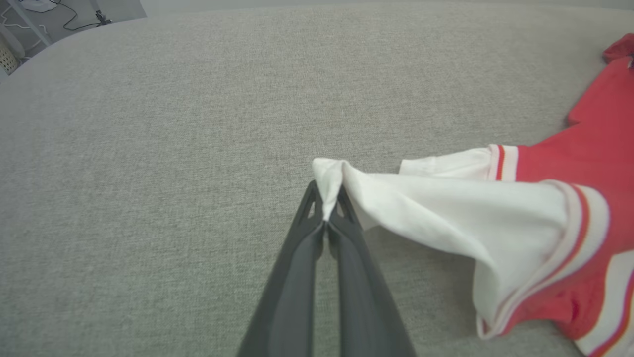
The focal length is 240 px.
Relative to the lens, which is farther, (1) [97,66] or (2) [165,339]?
(1) [97,66]

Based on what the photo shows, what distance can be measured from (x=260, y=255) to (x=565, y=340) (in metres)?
0.141

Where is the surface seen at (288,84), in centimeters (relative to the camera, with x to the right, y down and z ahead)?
(-2.2, -6.7, 18.7)

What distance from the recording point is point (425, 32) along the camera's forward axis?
234 mm

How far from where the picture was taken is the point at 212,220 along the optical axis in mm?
127

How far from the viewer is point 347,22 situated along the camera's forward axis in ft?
0.814

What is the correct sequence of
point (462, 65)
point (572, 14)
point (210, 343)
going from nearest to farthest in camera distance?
point (210, 343), point (462, 65), point (572, 14)

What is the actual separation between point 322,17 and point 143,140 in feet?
0.693

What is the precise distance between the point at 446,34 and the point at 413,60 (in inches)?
2.64

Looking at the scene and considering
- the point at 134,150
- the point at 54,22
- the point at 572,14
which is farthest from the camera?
the point at 54,22

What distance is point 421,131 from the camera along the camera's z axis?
0.158 m

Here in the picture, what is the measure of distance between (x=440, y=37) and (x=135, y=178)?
0.912 feet

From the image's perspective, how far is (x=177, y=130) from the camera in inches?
6.37

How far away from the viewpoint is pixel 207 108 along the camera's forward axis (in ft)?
0.567

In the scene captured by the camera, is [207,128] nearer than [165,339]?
No

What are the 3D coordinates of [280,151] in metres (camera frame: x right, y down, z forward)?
(-0.022, -0.012, 0.150)

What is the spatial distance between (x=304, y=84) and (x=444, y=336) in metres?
0.174

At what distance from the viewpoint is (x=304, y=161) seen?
0.480 ft

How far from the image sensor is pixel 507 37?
234 millimetres

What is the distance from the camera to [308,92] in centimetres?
18.1

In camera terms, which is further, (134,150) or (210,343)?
(134,150)

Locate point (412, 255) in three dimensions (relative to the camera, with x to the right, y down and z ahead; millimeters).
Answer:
(47, 41, 117)
